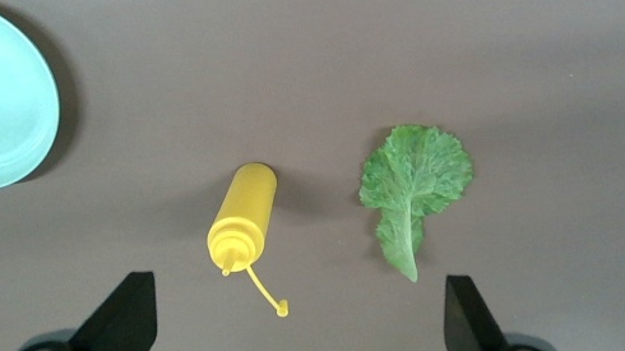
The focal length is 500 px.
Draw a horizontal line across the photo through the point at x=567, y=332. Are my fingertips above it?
Yes.

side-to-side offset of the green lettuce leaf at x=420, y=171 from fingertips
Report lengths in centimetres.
Right 10.3 centimetres.

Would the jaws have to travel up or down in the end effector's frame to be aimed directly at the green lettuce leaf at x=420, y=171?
Down.

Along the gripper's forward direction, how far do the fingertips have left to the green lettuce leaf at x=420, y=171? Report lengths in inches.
14.2 inches.

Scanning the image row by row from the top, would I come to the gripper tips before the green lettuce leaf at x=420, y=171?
No.

